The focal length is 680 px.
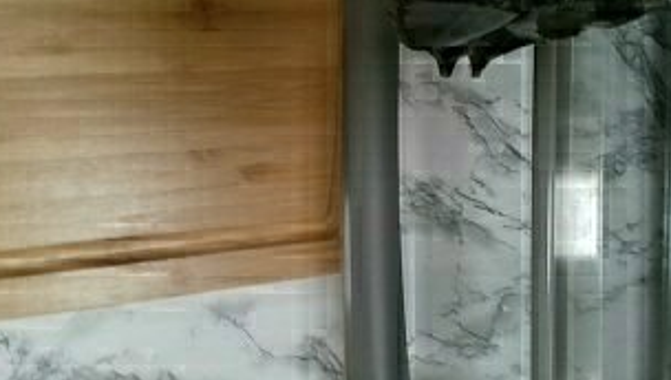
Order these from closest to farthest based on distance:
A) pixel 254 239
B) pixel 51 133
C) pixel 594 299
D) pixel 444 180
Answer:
pixel 51 133
pixel 254 239
pixel 444 180
pixel 594 299

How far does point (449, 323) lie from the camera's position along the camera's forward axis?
0.307 m

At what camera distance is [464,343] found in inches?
12.17

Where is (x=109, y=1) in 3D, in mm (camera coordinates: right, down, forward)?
(-81, -68, 246)

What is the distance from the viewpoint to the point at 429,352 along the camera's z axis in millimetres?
305

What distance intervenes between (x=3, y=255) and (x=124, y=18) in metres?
0.094

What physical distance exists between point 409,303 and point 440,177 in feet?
0.189

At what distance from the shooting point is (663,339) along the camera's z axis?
325 mm

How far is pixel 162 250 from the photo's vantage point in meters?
0.255

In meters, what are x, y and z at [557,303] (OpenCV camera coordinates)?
(0.104, 0.053, 0.320)

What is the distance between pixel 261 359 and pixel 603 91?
0.199 m

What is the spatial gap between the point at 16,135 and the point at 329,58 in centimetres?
11.8

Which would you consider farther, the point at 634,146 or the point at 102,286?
the point at 634,146

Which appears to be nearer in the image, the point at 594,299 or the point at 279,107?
the point at 279,107

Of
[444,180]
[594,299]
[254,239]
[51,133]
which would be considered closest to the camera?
[51,133]

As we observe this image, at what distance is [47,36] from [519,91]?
19.8 cm

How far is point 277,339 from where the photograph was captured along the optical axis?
0.287m

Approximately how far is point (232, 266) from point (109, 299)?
1.80 inches

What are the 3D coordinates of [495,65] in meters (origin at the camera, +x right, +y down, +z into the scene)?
(0.072, -0.056, 0.306)

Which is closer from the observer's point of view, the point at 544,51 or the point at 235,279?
the point at 235,279

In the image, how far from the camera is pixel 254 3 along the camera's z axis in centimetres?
26.0

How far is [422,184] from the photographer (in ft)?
0.986

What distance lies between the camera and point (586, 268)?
324mm
